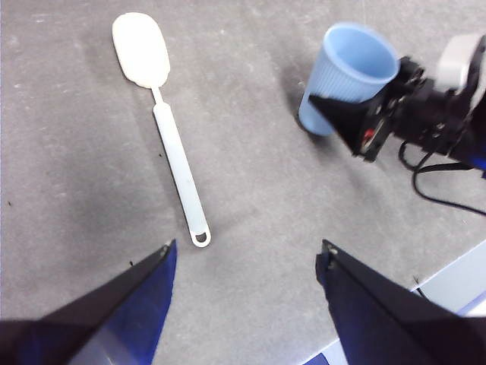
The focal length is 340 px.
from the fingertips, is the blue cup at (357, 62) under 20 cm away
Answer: no
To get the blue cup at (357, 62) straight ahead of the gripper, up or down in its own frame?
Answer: up
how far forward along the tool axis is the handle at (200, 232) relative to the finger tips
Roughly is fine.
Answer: 21 cm
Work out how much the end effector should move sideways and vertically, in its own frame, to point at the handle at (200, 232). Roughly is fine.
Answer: 5 cm left, 10 cm down
